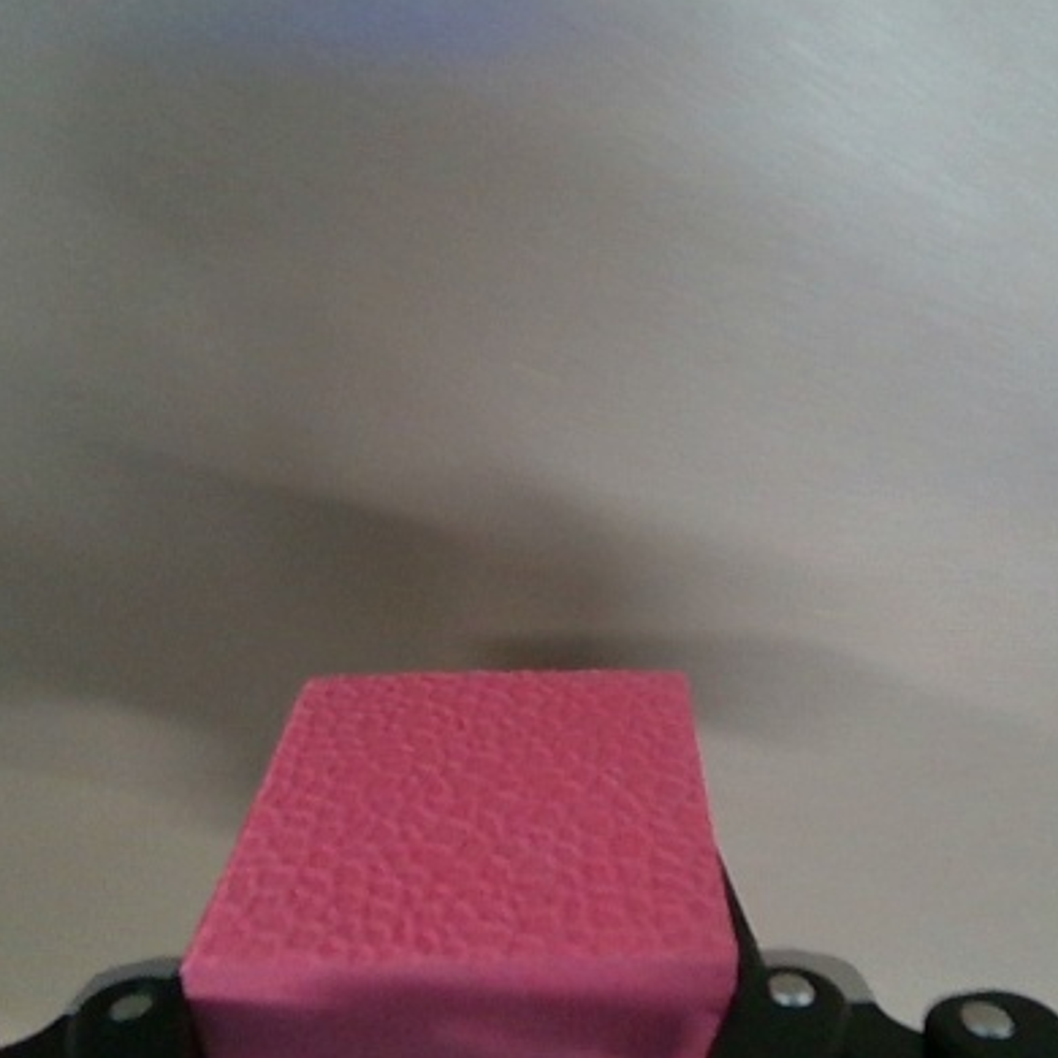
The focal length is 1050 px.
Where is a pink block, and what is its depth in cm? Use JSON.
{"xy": [465, 939], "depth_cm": 11.2}
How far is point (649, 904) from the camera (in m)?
0.12
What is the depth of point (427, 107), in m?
0.16
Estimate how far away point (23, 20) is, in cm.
15.6
